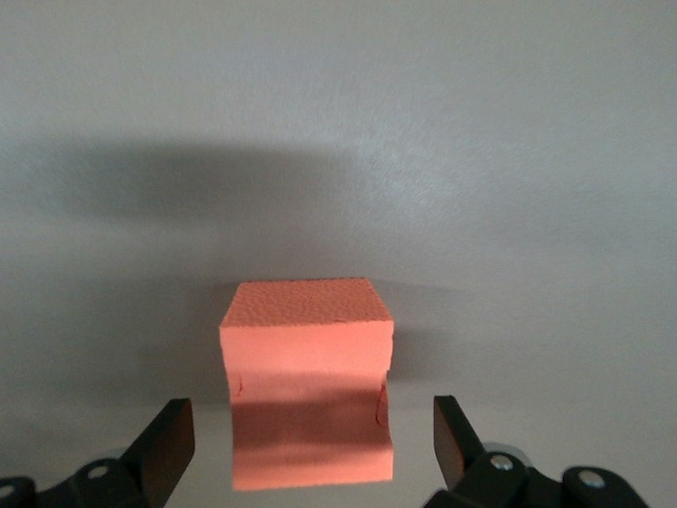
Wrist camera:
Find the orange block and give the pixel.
x=307, y=381

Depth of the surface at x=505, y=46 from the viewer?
about 7.1 inches

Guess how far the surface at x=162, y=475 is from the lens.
about 4.9 inches

